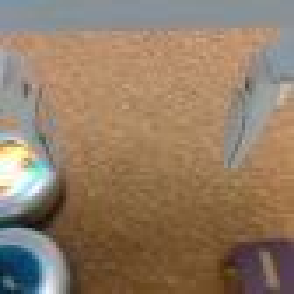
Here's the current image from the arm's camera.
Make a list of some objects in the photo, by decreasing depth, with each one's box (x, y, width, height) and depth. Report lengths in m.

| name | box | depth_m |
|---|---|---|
| silver round can | [0, 130, 63, 94] | 0.226 |
| purple box | [224, 238, 70, 56] | 0.204 |
| silver round can | [0, 228, 70, 66] | 0.196 |

